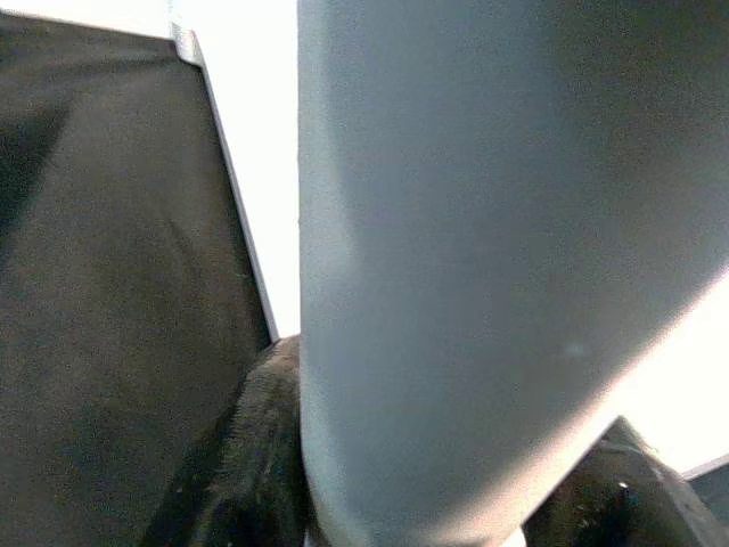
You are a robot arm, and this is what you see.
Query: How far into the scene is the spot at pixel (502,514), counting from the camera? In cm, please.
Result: 6.3 cm
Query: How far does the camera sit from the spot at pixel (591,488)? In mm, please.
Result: 63 mm
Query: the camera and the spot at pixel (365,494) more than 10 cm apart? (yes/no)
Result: No
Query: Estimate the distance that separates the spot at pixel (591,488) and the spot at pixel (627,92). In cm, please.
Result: 5.1 cm
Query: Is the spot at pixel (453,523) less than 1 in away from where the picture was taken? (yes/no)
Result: No
